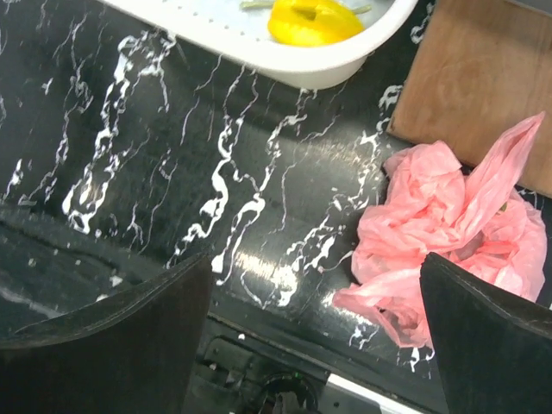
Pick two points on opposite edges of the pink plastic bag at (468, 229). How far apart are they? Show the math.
True size ≈ 17.0 cm
Endpoints: (358, 232), (544, 228)
Size in the image = √((544 - 358)² + (232 - 228)²) = 186 px
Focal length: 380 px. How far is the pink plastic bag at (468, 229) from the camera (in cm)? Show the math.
Distance from the camera = focal length × true size / size in the image = 380 × 17.0 / 186 = 34.7 cm
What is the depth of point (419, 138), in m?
0.388
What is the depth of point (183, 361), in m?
0.116
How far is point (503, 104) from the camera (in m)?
0.384
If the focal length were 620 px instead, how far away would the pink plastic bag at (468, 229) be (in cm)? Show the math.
Distance from the camera = focal length × true size / size in the image = 620 × 17.0 / 186 = 56.7 cm
